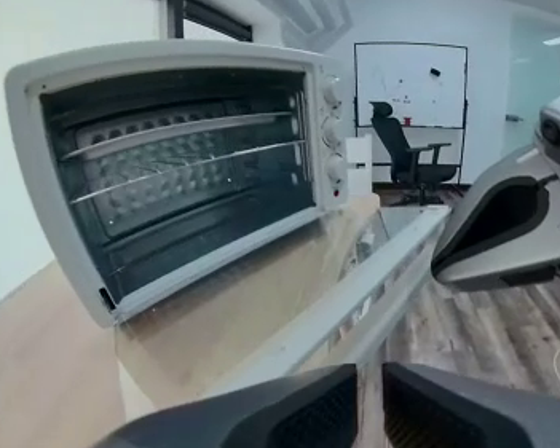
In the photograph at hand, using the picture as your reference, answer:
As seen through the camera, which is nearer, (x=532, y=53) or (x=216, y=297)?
(x=216, y=297)

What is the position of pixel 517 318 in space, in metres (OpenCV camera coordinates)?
(1.104, 0.455, 0.728)

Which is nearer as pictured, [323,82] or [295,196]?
[323,82]

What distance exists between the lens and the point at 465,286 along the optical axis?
112mm

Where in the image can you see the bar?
[358,289]

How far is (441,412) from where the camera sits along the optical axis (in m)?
0.046

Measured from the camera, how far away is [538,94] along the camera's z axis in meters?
1.436

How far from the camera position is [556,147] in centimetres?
7.0

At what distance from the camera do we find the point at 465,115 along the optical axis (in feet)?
6.122

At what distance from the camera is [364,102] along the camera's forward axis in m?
2.238

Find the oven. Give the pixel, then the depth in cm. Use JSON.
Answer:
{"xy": [165, 180], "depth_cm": 49.4}

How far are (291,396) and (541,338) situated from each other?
4.316 feet

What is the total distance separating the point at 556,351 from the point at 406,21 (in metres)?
2.966

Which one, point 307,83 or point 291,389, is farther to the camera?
point 307,83

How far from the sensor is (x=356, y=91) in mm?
2251

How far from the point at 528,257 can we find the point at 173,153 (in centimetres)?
55.3

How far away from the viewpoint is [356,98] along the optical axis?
7.463 feet

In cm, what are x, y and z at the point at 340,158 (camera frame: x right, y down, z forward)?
(9.6, -11.1, 38.8)

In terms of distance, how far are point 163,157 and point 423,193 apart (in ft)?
7.159
